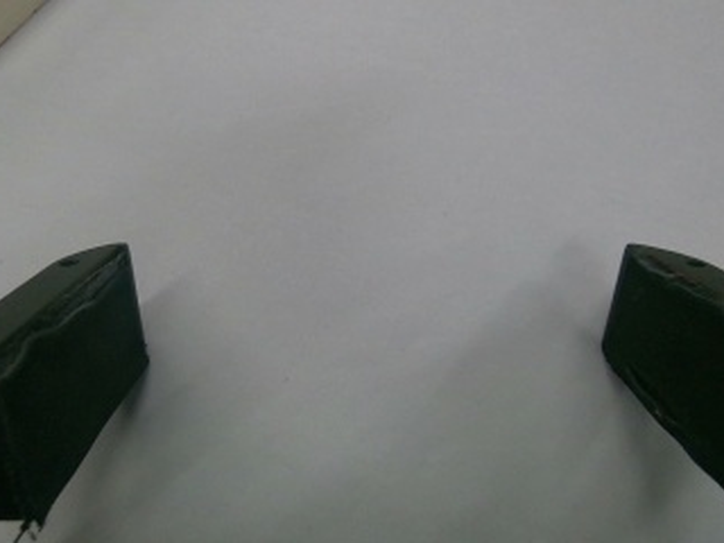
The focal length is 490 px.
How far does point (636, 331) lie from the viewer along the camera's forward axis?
0.081m

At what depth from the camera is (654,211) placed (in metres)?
0.103

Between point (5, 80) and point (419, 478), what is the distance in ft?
0.442

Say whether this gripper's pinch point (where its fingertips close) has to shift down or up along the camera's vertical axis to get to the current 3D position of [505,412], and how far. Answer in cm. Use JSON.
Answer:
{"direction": "down", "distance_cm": 2.4}

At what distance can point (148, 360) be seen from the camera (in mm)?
93

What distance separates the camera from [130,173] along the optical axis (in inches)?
4.31

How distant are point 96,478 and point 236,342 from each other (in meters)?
0.034

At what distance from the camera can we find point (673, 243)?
0.329ft

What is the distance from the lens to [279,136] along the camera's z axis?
0.379ft

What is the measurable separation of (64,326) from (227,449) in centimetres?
3.7

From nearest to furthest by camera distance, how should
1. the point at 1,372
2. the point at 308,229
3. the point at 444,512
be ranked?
the point at 1,372, the point at 444,512, the point at 308,229

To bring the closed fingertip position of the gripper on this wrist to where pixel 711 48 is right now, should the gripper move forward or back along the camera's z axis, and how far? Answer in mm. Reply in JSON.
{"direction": "forward", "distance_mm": 23}

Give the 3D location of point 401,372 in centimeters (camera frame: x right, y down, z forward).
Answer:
(0.7, 1.9, 9.5)

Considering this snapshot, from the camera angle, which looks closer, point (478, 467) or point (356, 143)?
point (478, 467)

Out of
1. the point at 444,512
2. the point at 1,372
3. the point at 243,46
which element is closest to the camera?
the point at 1,372

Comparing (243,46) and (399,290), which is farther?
(243,46)

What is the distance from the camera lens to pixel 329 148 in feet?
0.376

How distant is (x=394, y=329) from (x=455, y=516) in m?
0.035

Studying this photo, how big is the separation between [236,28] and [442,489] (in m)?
0.121

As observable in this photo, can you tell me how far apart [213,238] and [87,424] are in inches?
1.81

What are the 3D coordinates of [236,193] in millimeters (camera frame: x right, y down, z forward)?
(-28, -17, 109)

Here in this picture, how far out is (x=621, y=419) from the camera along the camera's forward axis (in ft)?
0.304

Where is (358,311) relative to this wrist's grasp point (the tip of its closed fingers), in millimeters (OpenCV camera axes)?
(-6, 6, -13)

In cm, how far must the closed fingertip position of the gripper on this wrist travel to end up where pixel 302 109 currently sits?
4.6

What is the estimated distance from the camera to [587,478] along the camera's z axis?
8.9 centimetres

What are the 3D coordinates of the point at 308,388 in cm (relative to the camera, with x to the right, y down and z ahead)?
(-1.0, 2.2, 9.3)
